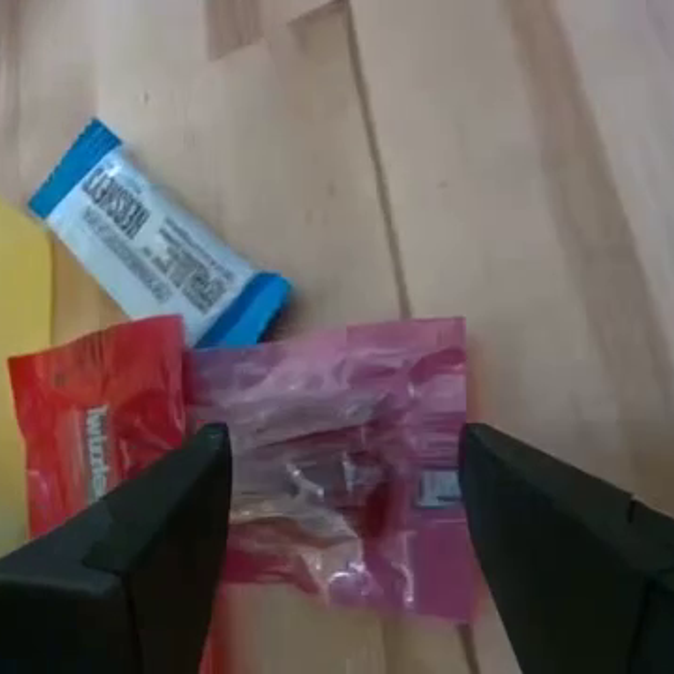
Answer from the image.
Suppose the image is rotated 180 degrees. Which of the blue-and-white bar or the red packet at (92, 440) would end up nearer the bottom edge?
The blue-and-white bar
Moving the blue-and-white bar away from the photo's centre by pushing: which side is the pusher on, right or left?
Right
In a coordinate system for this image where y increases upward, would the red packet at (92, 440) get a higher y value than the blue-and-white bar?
No
